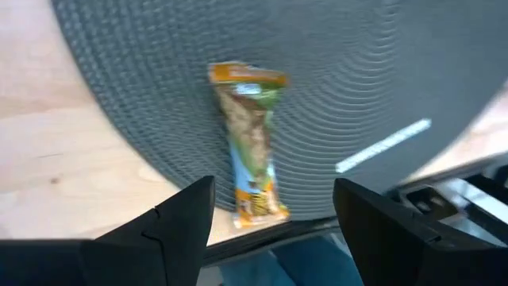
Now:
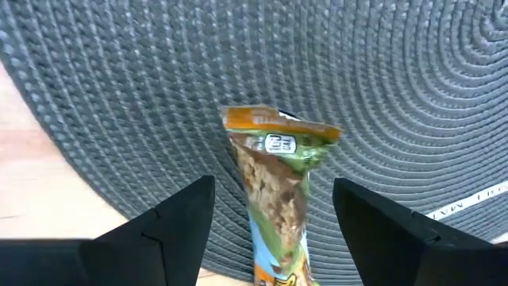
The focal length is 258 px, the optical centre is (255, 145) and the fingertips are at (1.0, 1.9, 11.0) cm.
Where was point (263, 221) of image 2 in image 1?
[240, 145]
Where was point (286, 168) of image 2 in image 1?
[253, 104]
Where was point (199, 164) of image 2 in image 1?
[193, 110]
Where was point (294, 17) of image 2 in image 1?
[254, 4]
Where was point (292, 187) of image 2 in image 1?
[259, 117]
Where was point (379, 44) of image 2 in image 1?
[313, 23]
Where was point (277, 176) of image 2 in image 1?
[248, 109]
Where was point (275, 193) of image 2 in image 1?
[247, 122]
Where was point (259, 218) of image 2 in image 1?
[237, 142]
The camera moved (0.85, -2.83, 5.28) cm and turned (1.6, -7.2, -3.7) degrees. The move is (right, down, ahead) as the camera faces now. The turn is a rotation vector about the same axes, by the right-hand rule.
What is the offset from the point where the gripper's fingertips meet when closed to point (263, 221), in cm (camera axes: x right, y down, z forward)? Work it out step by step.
Same point in image 1: (240, 145)
Lens distortion: small
With the camera's turn undone = (240, 145) rotated by (-1.6, 7.2, 3.7) degrees = (272, 152)
Shift in y = 152 - 221 = -69 px
Pixels from centre = 152 - 145 = 7 px
Depth = (focal length * move down - pixels from centre * move ahead) / shift = (258 * (-2.83) - 7 * 5.28) / (-69) = (-730.14 - 36.96) / (-69) = -767.1 / (-69) = 11.1 cm
Right of the camera = (x - centre x) * depth / focal length = (263 - 255) * 11.1 / 258 = 0.3 cm
Down from the camera = (y - centre y) * depth / focal length = (221 - 145) * 11.1 / 258 = 3.3 cm
Offset = (right, down, depth) - fingertips = (0.3, 3.3, 11.1) - (1.0, 1.9, 11.0) = (-0.7, 1.4, 0.1) cm
Between the fingers? maybe
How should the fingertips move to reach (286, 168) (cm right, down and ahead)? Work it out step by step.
Same point in image 1: (253, 104)
Lens distortion: small
With the camera's turn undone = (253, 104) rotated by (-1.6, 7.2, 3.7) degrees = (288, 112)
Shift in y = 112 - 168 = -56 px
Pixels from centre = 112 - 145 = -33 px
Depth = (focal length * move down - pixels from centre * move ahead) / shift = (258 * (-2.83) - (-33) * 5.28) / (-56) = (-730.14 - (-174.24)) / (-56) = -555.9 / (-56) = 9.9 cm
Right of the camera = (x - centre x) * depth / focal length = (286 - 255) * 9.9 / 258 = 1.2 cm
Down from the camera = (y - centre y) * depth / focal length = (168 - 145) * 9.9 / 258 = 0.9 cm
Offset = (right, down, depth) - fingertips = (1.2, 0.9, 9.9) - (1.0, 1.9, 11.0) = (0.2, -1.0, -1.1) cm
Between the fingers? maybe
